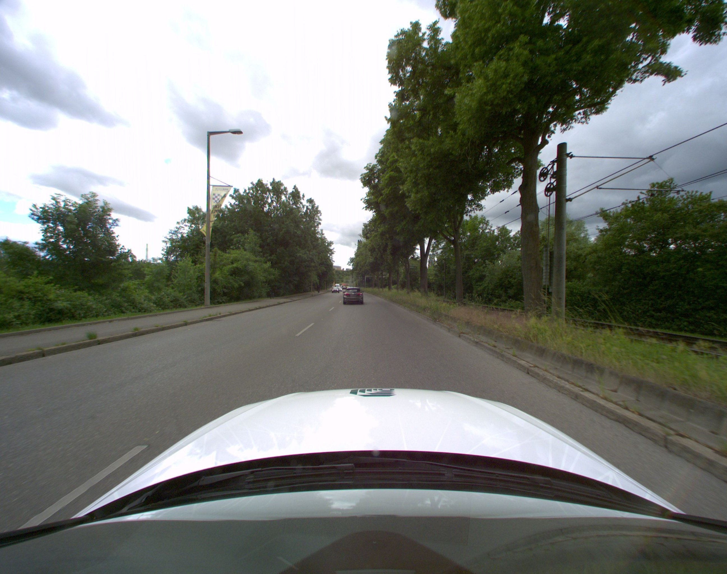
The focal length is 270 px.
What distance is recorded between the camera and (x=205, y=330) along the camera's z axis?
31.8 ft

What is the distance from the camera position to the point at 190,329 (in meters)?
9.64

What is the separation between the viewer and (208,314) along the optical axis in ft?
43.5

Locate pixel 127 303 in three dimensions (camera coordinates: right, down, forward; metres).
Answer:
(-11.25, 0.85, 12.69)

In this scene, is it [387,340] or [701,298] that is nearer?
[387,340]

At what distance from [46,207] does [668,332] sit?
29234 millimetres

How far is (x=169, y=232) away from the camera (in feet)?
132

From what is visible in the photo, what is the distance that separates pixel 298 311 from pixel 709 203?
22909 millimetres

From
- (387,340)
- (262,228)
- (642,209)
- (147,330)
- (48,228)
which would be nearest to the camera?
(387,340)

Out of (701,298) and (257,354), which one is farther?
(701,298)

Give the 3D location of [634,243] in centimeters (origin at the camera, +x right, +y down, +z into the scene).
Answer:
(1726, -271, 1768)

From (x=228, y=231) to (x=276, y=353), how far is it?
33.7 metres

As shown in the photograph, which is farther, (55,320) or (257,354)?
(55,320)

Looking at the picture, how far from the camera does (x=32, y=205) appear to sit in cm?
1134

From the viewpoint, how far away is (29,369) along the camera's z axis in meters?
5.05

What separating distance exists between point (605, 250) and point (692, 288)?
268 inches

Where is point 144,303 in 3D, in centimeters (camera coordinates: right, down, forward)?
(-1117, 90, 1355)

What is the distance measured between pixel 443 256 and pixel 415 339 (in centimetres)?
4873

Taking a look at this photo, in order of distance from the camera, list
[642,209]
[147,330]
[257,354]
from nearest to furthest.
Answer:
1. [257,354]
2. [147,330]
3. [642,209]

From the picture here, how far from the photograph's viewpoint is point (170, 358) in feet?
19.2

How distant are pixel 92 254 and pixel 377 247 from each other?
58.8 ft

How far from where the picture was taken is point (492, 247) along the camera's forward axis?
144ft

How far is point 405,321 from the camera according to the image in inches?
455
